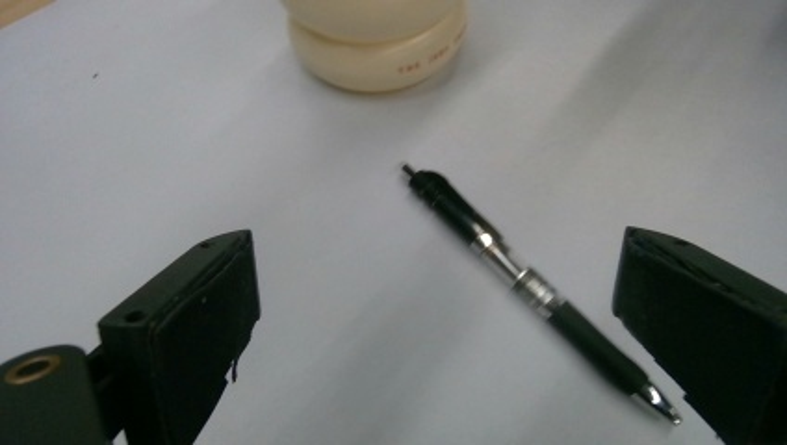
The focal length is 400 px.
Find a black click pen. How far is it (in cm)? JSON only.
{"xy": [429, 186], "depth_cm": 18.8}
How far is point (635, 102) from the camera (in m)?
0.22
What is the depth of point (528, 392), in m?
0.15
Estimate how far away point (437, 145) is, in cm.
21.0
